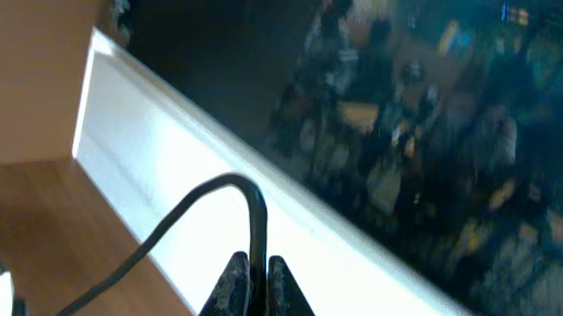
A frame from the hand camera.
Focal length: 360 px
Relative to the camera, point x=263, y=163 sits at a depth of 66.7cm.
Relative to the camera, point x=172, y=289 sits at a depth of 82.1cm.
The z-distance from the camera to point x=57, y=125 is 98.4cm.
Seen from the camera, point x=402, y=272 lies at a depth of 53.8cm.
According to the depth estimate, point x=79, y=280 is 74.2cm from the camera.
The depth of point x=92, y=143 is 100.4cm.
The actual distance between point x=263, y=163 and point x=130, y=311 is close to 42.5cm.
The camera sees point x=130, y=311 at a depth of 73.3cm.
